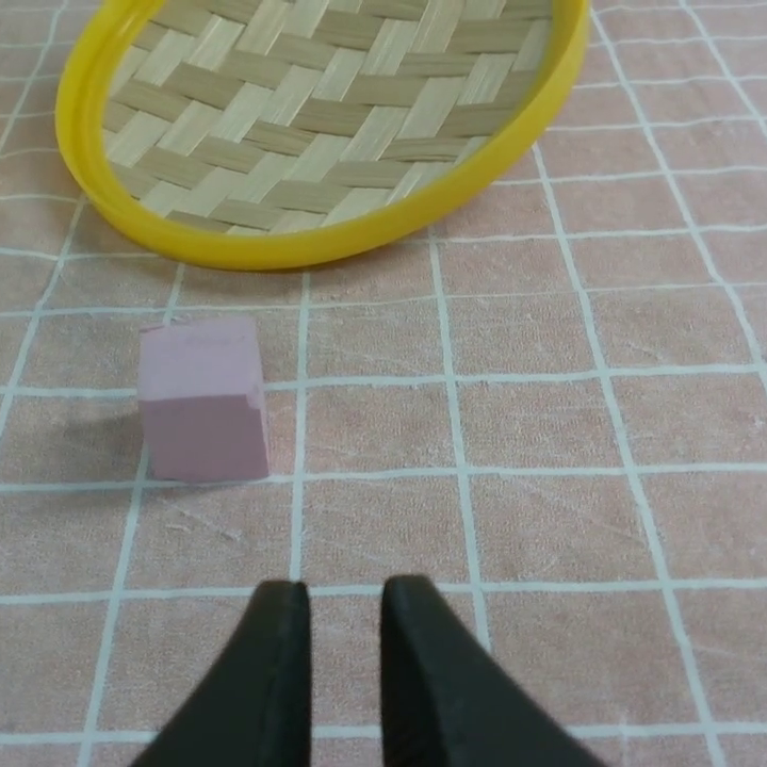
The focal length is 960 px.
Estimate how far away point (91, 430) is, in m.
0.312
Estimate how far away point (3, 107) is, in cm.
48.6
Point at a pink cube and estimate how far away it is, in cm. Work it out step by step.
Position in the image: (201, 397)
Opposite edges: (194, 321), (209, 482)
Size in the image = sqrt((209 - 194)^2 + (482 - 321)^2) = 162 px
True size: about 4.8 cm
Distance from the camera = focal length * true size / size in the image = 960 * 4.8 / 162 = 28.4 cm
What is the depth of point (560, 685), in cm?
23.5
